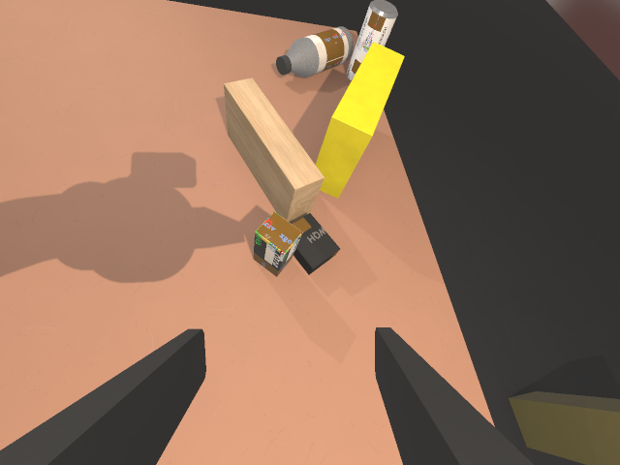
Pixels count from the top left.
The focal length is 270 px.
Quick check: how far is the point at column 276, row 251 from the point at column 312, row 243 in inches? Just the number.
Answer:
3
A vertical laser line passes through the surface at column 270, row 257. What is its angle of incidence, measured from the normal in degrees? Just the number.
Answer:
90
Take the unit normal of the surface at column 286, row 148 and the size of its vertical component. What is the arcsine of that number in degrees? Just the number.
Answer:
90
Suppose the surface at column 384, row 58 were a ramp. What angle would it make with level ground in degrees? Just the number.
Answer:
0
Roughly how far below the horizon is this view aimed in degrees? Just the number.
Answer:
61
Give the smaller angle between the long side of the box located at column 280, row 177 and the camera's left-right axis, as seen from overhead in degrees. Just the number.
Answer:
57
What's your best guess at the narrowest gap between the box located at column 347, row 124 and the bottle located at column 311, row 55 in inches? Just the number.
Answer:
4
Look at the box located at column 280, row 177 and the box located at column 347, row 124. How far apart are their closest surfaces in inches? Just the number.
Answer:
1
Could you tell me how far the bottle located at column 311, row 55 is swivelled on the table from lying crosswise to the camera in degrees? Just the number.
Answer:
42
